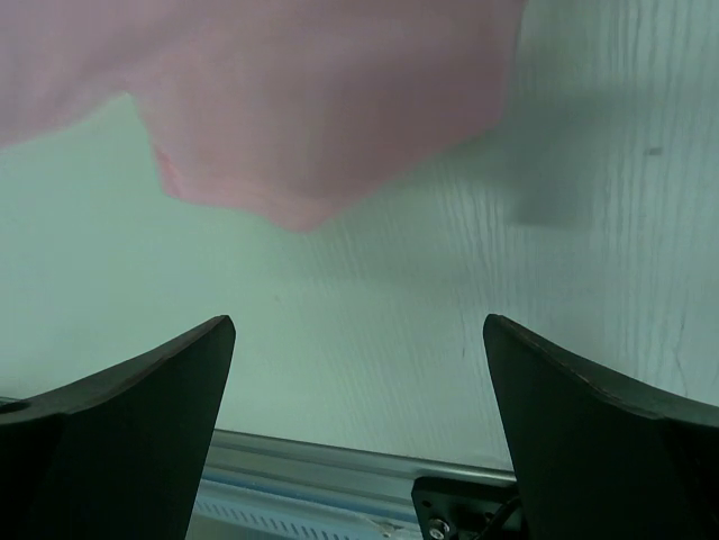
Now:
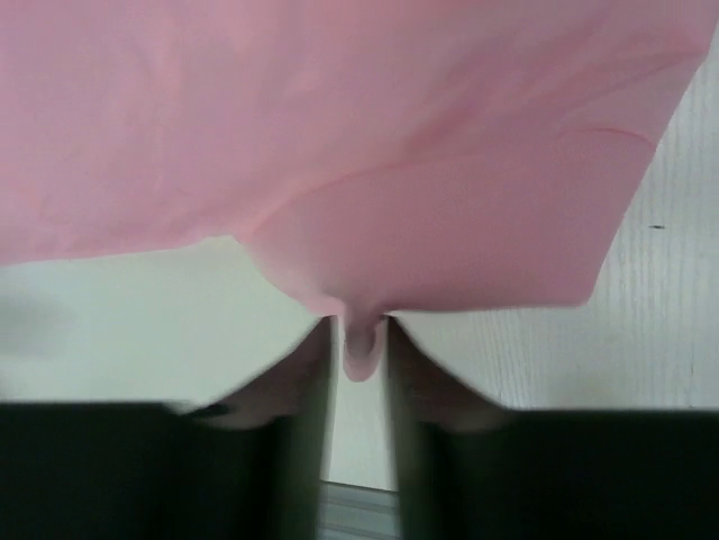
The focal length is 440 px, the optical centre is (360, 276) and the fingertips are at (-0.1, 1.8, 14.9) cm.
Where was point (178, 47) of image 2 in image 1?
out of view
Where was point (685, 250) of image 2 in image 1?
[686, 180]
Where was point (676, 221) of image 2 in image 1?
[678, 143]
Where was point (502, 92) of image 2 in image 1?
out of view
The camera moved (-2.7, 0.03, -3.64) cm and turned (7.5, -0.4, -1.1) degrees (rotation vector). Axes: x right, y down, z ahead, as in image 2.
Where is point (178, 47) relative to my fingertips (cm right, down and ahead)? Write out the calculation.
In image 1: out of view, so can't triangulate
Estimated depth ≈ 24.8 cm
Right of the camera ≈ -10.4 cm
Down from the camera ≈ -13.0 cm
Offset = (right, down, depth) − fingertips = (-10.4, -13.0, 24.8) − (-0.1, 1.8, 14.9) = (-10.3, -14.8, 9.9) cm
Between the fingers? no
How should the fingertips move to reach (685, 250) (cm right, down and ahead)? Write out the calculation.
In image 1: (686, 180)
Lens distortion: small
With the camera's turn undone = (686, 180) rotated by (-7.5, 0.4, 1.1) degrees = (686, 245)
Shift in y = 245 − 250 = -5 px, too small to triangulate
Estimated depth ≈ 19.6 cm
Right of the camera ≈ 14.7 cm
Down from the camera ≈ -1.2 cm
Offset = (right, down, depth) − fingertips = (14.7, -1.2, 19.6) − (-0.1, 1.8, 14.9) = (14.8, -3.0, 4.7) cm
Between the fingers? no
